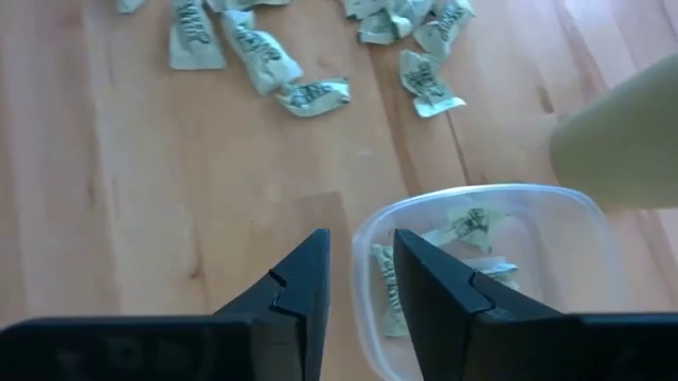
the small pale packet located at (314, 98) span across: 2 cm
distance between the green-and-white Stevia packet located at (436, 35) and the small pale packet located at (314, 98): 10 cm
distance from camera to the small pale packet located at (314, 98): 22 cm
